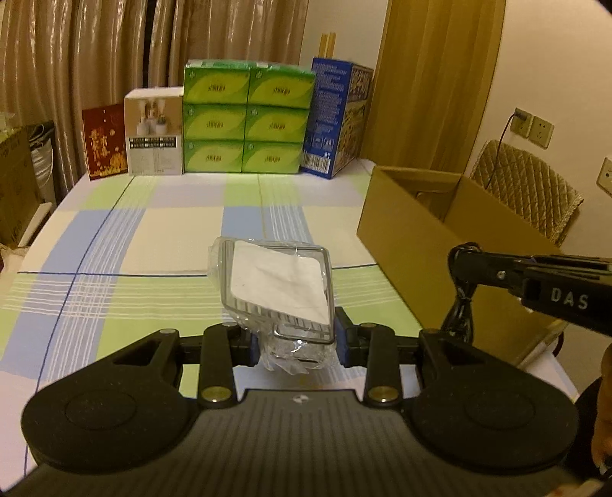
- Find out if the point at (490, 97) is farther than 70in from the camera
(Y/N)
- N.
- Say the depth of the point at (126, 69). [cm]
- I'd estimate 106.5cm.
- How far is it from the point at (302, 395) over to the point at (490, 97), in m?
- The distance is about 1.180m.
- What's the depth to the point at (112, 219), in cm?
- Approximately 42.1cm.
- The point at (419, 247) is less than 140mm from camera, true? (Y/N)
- N.
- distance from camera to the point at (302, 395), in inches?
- About 2.4in.
